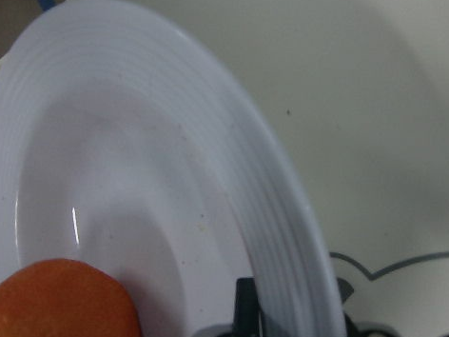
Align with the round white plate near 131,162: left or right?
left
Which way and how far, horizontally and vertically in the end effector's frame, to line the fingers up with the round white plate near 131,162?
left 7 cm and up 4 cm
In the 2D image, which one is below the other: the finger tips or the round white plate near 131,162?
the finger tips
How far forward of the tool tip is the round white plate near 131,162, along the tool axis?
5 cm
